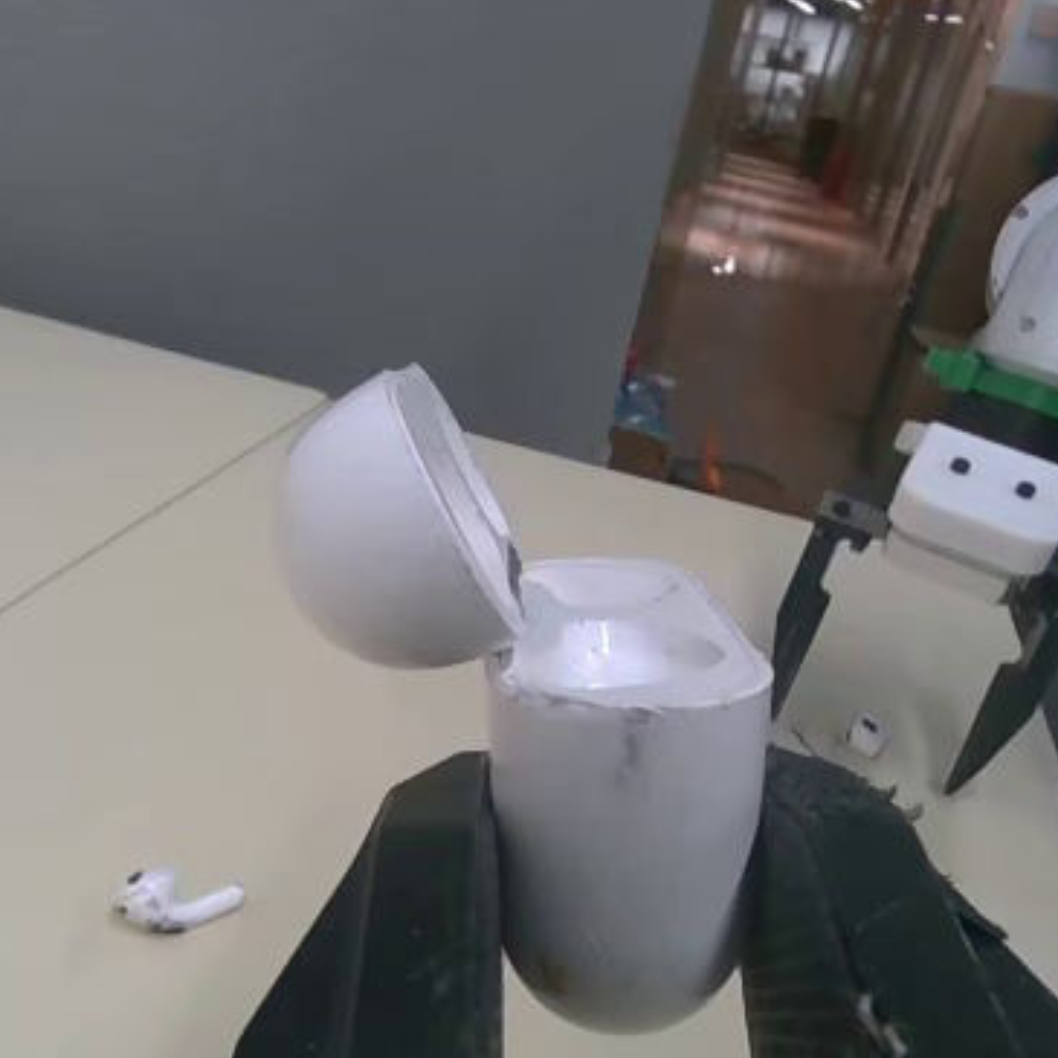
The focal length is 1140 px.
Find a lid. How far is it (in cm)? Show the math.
Pixel: (392, 520)
Endpoints: (325, 409), (451, 661)
Span in pixels = sqrt((451 - 325)^2 + (661 - 409)^2) = 282 px
Actual span: about 2.0 cm
Depth = focal length * actual span / span in pixels = 1140 * 2.0 / 282 = 8.1 cm
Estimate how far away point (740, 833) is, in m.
0.080
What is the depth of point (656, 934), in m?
0.079
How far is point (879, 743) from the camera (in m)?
0.416
